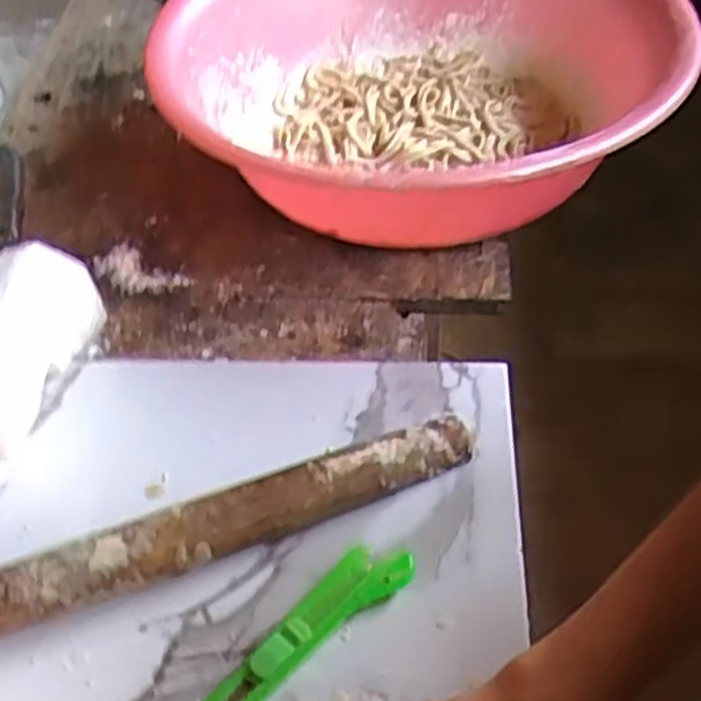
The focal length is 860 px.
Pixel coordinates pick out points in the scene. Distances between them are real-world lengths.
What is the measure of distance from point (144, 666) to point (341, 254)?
34.3cm

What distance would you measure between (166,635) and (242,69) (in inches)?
20.33

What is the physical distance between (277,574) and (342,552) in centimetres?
3.8

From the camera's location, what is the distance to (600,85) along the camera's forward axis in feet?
2.79

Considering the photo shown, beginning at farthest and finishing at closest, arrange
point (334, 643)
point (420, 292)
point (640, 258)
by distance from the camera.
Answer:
1. point (640, 258)
2. point (420, 292)
3. point (334, 643)

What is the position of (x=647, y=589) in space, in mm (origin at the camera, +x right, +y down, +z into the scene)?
(132, 106, 380)

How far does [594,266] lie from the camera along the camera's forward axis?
4.526 feet

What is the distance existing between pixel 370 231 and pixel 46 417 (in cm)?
26.2

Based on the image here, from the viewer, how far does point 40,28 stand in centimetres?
219.4

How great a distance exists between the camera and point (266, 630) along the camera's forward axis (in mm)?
460

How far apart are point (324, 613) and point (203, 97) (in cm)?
42.5

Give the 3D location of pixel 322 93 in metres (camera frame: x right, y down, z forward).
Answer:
(-0.026, -0.243, 0.815)

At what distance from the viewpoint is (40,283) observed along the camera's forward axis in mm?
559

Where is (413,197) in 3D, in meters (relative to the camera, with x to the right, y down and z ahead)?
(0.041, -0.098, 0.554)

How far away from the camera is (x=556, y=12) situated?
0.79 m

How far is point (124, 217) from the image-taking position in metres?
0.73

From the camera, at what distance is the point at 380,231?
63.0 centimetres

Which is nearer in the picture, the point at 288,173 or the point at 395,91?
the point at 288,173

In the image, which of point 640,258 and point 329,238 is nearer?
point 329,238

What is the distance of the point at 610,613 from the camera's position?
378 millimetres

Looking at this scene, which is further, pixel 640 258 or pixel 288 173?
pixel 640 258

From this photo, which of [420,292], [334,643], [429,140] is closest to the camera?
[334,643]

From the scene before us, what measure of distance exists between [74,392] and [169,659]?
0.21 metres
